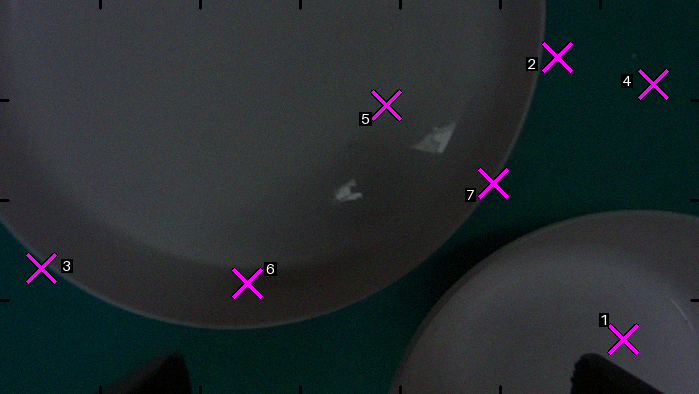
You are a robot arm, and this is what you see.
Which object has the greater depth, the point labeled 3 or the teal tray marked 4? the point labeled 3
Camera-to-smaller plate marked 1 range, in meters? 0.157 m
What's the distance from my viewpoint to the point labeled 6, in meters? 0.167 m
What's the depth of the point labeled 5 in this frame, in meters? 0.164 m
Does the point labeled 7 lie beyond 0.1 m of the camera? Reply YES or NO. YES
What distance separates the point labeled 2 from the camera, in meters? 0.159 m
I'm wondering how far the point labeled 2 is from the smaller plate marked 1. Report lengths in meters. 0.097 m
